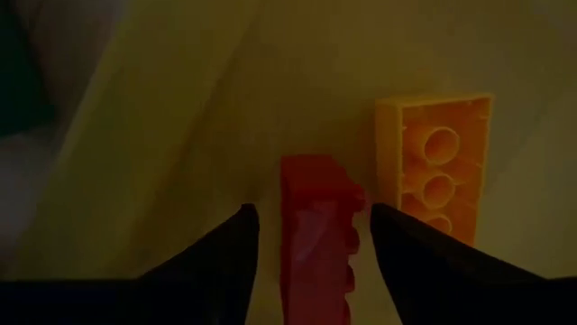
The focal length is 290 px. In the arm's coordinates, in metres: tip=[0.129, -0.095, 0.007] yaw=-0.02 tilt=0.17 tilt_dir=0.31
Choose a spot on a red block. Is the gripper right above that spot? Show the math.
Red block: at (323, 199)
Spot straight below the gripper: (317, 216)
Gap right in the image ≈ -0.003 m
Gap up in the image ≈ 0.016 m
Image right, in the arm's axes = (cos(yaw), sin(yaw)) = (cos(-0.02), sin(-0.02)) = (1.000, -0.020)
Image up, in the arm's axes = (-sin(yaw), cos(yaw)) = (0.020, 1.000)
Move = gap right × image right + gap up × image up = -0.003 × (1.000, -0.020) + 0.016 × (0.020, 1.000) = (-0.003, 0.016) m
Goal = tip + move = (0.129, -0.095) + (-0.003, 0.016) = (0.126, -0.079) m
Length of the move = √((-0.003)² + 0.016²) = 0.016 m
Lined up (within 0.02 m)? 0.016 < 0.02, so yes
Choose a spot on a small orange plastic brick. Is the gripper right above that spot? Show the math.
Small orange plastic brick: at (431, 127)
Spot straight below the gripper: (317, 216)
Gap right in the image ≈ 0.033 m
Gap up in the image ≈ 0.035 m
Image right, in the arm's axes = (cos(yaw), sin(yaw)) = (cos(-0.02), sin(-0.02)) = (1.000, -0.020)
Image up, in the arm's axes = (-sin(yaw), cos(yaw)) = (0.020, 1.000)
Move = gap right × image right + gap up × image up = 0.033 × (1.000, -0.020) + 0.035 × (0.020, 1.000) = (0.034, 0.034) m
Goal = tip + move = (0.129, -0.095) + (0.034, 0.034) = (0.163, -0.061) m
Length of the move = √(0.034² + 0.034²) = 0.048 m
Lined up (within 0.02 m)? 0.048 ≥ 0.02, so no
